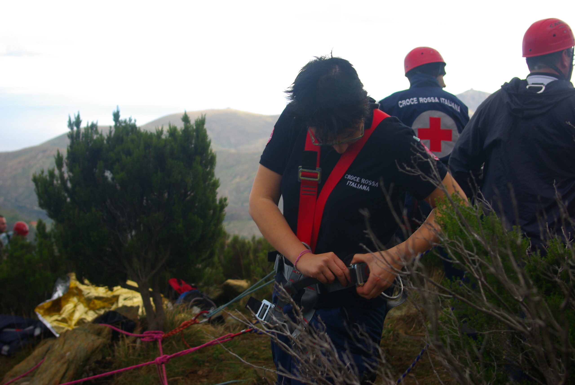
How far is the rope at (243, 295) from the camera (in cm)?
470.0
